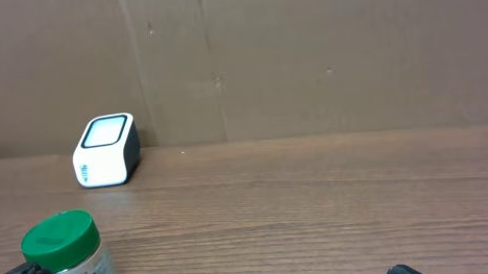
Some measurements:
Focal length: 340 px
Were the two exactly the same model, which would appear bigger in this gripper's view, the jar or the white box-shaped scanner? the jar
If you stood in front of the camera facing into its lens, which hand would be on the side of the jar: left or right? right
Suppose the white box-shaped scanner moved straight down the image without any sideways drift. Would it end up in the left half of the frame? yes
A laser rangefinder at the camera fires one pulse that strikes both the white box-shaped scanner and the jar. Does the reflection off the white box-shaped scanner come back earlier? no
